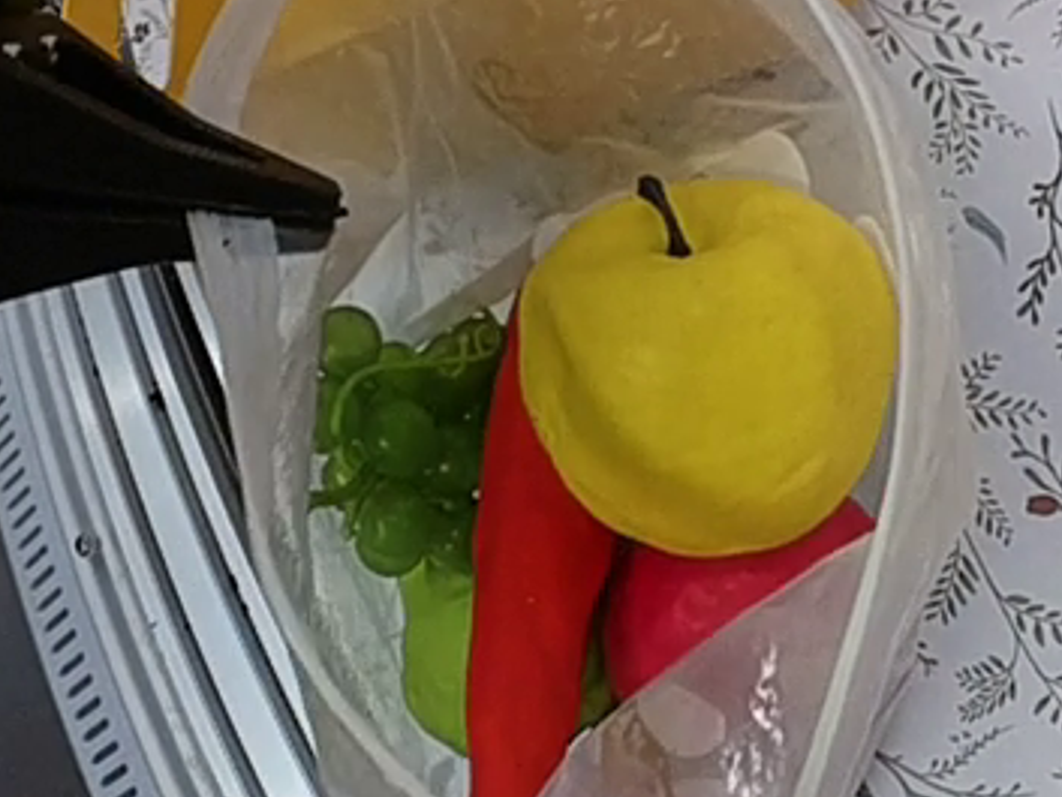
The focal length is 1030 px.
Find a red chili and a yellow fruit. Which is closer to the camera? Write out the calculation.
Red chili: pixel (543, 554), depth ≈ 21.1 cm
Yellow fruit: pixel (705, 320), depth ≈ 18.2 cm
Comparison: 18.2 < 21.1
Answer: yellow fruit
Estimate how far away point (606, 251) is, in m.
0.196
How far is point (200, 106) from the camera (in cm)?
19.2
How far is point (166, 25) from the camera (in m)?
0.490
